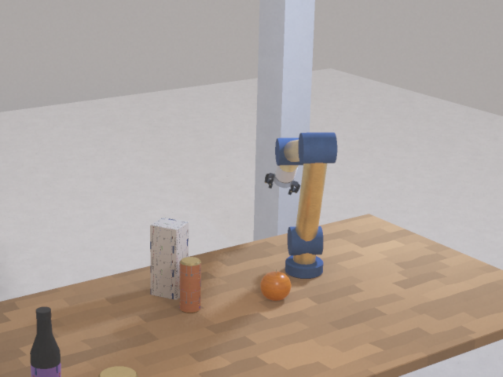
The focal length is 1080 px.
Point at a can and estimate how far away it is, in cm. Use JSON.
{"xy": [190, 284], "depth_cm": 266.3}
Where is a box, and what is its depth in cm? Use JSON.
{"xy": [167, 256], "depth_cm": 273.9}
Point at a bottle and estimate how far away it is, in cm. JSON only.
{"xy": [45, 347], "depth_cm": 214.6}
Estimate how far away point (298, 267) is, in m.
2.910
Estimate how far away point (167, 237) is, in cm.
272.3
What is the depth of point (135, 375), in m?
2.306
